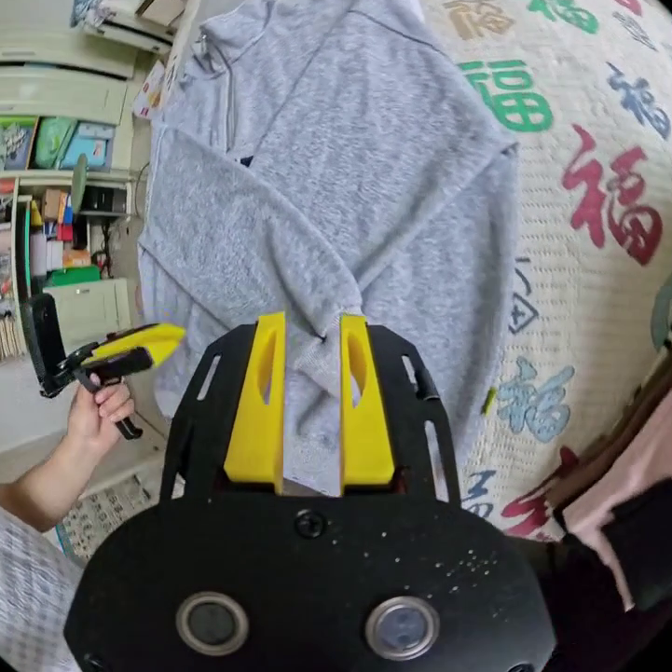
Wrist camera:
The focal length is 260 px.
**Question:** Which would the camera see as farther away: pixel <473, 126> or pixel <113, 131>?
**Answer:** pixel <113, 131>

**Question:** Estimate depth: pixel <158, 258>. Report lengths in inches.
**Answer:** 20.1

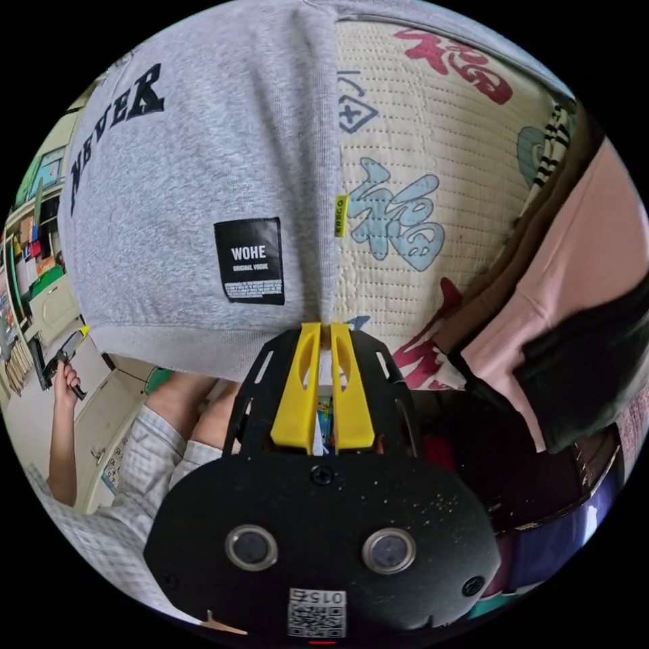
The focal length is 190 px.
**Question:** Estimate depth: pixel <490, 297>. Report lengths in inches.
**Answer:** 6.2

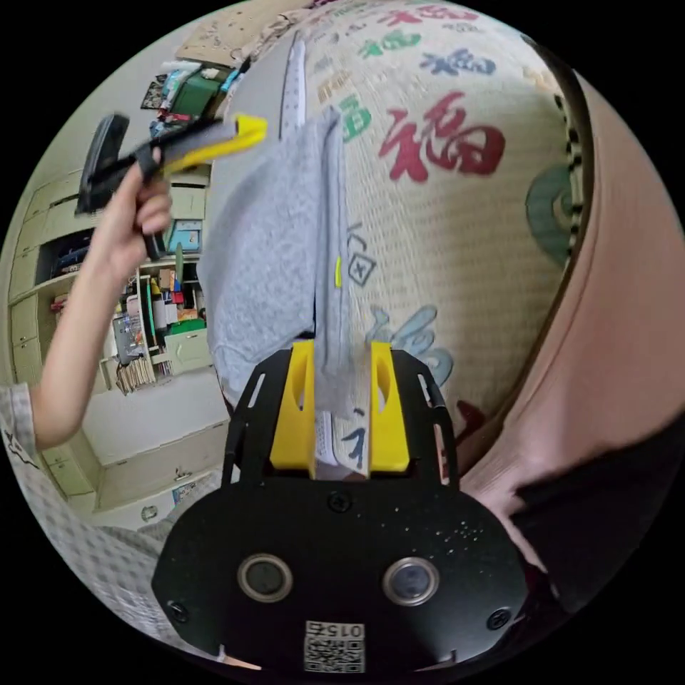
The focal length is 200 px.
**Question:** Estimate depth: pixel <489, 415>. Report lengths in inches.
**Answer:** 6.3

